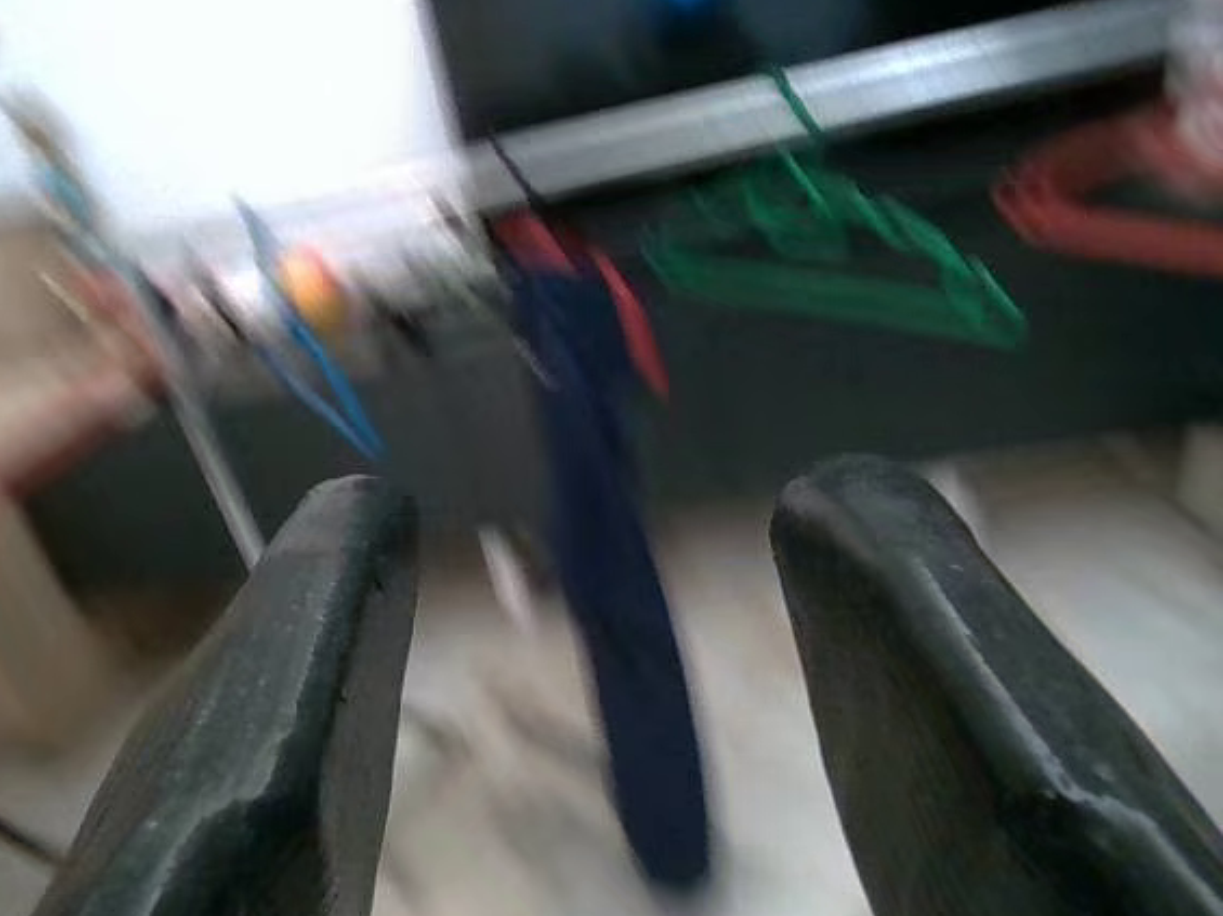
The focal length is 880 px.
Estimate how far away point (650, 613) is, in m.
0.883
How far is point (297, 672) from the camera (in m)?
0.064
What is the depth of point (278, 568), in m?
0.077
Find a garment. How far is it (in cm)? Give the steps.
Pixel: (639, 661)
Edges: (564, 588), (655, 572)
Apparent span = √((655 − 564)² + (588 − 572)²) = 92 px
Physical span ≈ 9.4 cm
Distance from the camera = focal length × physical span ÷ apparent span = 880 × 9.4 ÷ 92 = 89.9 cm
